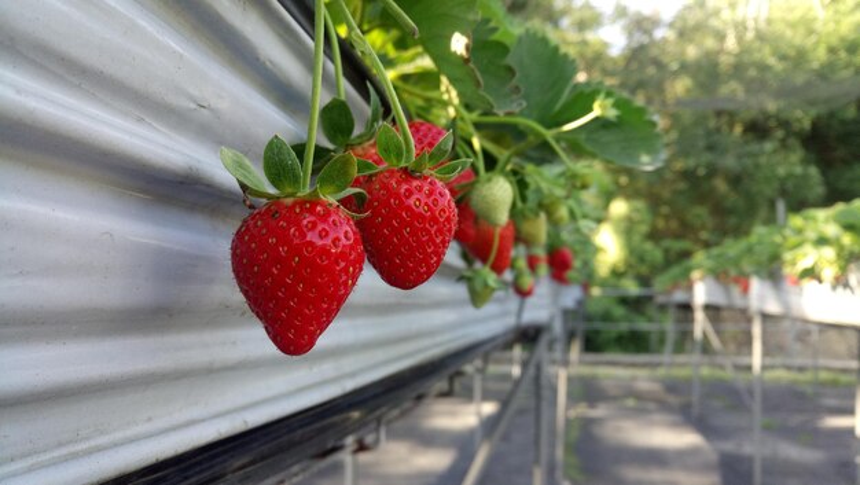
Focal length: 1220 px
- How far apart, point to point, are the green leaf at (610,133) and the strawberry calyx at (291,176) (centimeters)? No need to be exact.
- Approx. 23 centimeters.
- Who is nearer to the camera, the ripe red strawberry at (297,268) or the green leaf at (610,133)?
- The ripe red strawberry.
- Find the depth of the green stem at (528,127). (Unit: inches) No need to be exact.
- Approx. 21 inches.
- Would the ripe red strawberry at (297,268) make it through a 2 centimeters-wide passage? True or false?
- False.
